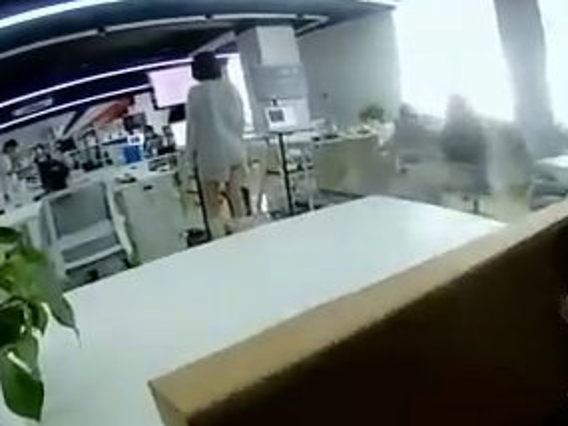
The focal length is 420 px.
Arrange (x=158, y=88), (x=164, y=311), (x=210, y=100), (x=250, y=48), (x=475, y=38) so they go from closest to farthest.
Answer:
(x=164, y=311)
(x=210, y=100)
(x=158, y=88)
(x=475, y=38)
(x=250, y=48)

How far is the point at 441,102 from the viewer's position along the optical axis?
4806 millimetres

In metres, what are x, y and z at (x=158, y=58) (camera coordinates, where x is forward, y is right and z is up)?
(6.149, -1.844, 2.536)

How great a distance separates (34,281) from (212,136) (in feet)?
8.371

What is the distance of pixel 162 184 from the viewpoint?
3006 mm

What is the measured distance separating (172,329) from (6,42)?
184.97 inches

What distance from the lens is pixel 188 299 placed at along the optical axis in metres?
0.743

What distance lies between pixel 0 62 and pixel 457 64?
536.7cm

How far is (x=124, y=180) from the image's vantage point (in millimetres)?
2973

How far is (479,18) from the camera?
13.643 feet

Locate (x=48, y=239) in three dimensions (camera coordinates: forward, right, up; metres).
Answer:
(2.194, -1.364, -0.097)

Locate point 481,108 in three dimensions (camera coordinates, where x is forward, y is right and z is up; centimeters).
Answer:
(443.1, 227.5, 133.3)

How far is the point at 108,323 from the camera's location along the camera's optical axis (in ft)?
2.267

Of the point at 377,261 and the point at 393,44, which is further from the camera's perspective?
the point at 393,44

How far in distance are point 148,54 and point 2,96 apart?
7.402 ft

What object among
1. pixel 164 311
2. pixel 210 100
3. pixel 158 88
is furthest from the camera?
pixel 158 88

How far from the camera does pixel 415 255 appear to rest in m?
0.820

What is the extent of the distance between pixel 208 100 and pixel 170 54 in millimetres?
4006

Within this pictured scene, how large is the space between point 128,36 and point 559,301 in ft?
19.076

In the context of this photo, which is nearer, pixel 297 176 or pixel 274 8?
pixel 297 176

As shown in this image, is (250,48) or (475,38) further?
(250,48)

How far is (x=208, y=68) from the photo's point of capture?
2870 mm

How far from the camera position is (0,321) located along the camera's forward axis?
35.2 cm
